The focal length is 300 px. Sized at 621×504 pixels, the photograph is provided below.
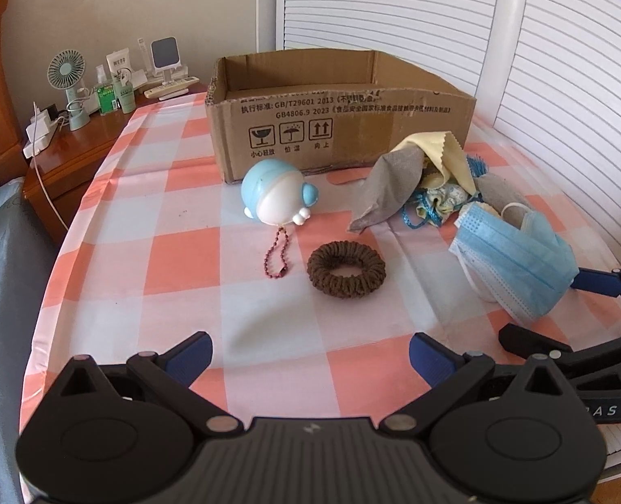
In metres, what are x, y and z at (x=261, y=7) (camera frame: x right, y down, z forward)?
(-0.160, -0.810, 0.748)

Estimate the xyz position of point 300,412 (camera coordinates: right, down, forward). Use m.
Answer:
(-0.005, 0.077, 0.132)

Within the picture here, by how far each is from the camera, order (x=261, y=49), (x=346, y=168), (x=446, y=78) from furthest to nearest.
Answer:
(x=261, y=49) → (x=446, y=78) → (x=346, y=168)

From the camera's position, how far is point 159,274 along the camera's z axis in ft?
0.614

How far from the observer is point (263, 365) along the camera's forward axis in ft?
0.489

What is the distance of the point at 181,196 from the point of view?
0.800ft

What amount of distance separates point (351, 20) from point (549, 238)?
712 millimetres

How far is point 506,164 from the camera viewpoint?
0.998 ft

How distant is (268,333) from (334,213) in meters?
0.109

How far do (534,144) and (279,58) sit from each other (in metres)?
0.424

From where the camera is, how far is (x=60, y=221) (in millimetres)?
451

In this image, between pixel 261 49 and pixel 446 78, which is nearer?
pixel 446 78

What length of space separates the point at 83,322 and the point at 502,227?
0.273 meters

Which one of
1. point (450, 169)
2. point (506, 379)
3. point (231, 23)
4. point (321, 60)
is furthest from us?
point (231, 23)

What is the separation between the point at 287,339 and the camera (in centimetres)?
16.0

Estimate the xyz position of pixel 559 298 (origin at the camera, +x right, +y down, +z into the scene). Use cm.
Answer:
(15.4, 2.7, 13.9)

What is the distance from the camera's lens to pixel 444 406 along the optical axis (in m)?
0.060

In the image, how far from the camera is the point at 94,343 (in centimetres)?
14.8

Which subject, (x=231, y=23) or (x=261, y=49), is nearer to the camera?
(x=231, y=23)

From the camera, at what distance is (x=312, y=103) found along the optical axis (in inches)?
8.37

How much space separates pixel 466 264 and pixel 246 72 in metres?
0.389

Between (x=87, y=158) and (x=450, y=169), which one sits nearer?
(x=450, y=169)

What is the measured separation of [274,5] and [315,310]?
1046 millimetres
